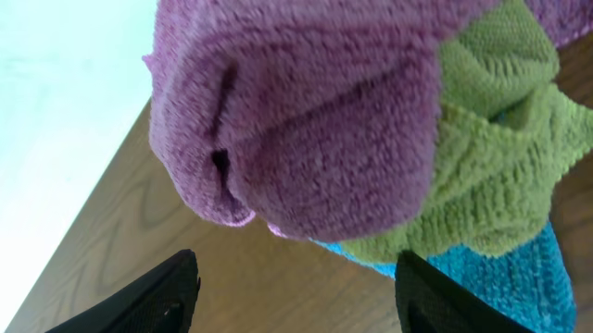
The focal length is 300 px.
### What is the Euclidean distance between the point at [94, 68] and the point at [264, 252] (mm)? Just the number.
227

### how much deeper in the frame is the point at [94, 68] than the point at [409, 264]
Answer in mm. Just the number.
185

### Who's closer to the camera, the point at [410, 266] or the point at [153, 156]?
point at [410, 266]

